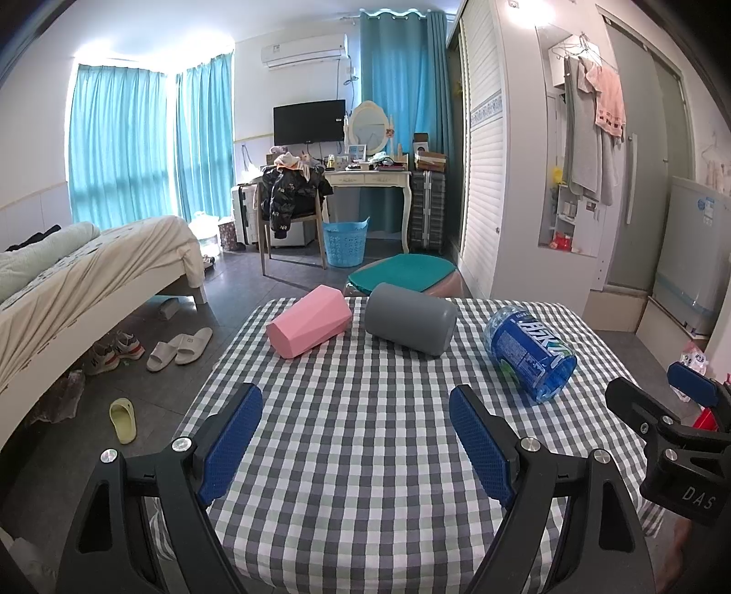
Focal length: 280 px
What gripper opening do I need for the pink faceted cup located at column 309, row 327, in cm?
About 6 cm.
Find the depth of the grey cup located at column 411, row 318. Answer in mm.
About 323 mm.
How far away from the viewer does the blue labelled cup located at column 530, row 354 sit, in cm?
About 25 cm.
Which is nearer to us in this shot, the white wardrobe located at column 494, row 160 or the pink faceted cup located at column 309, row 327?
The pink faceted cup.
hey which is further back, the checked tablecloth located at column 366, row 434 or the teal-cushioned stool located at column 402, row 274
The teal-cushioned stool.
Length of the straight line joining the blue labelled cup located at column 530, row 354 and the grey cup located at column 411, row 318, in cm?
About 14 cm.
